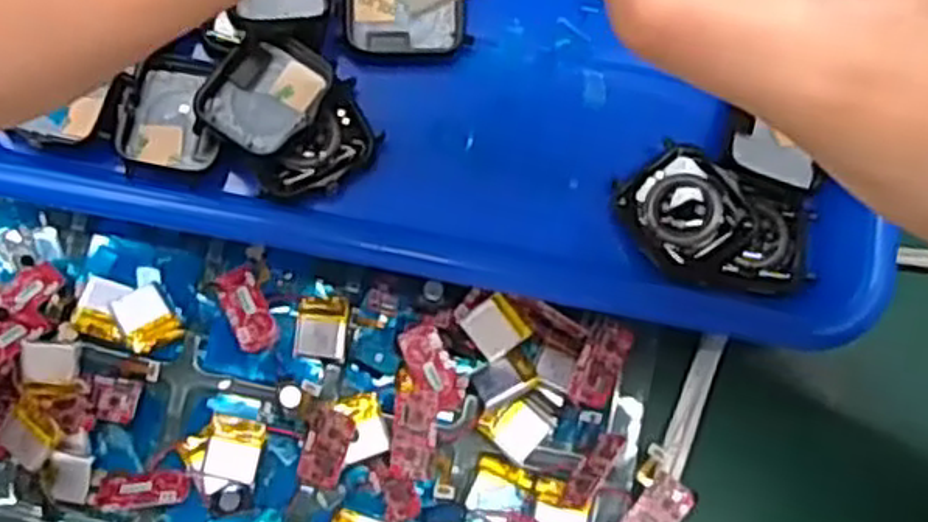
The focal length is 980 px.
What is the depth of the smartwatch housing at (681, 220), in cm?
32.8
